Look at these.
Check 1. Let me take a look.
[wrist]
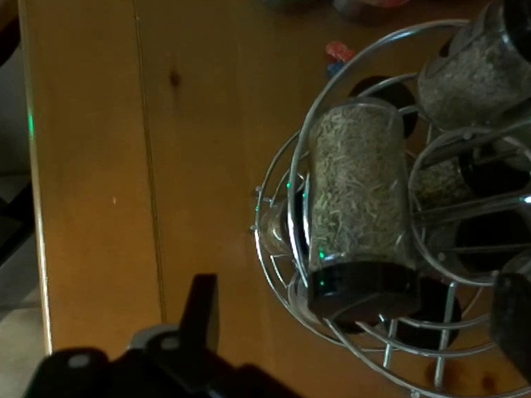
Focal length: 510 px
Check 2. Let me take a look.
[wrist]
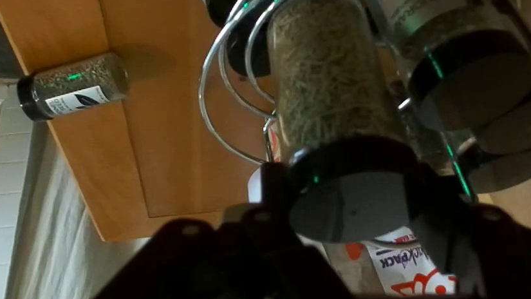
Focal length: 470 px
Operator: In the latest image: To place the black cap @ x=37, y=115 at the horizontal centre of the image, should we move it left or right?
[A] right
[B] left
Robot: A
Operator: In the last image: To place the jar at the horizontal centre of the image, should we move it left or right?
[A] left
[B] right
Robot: B
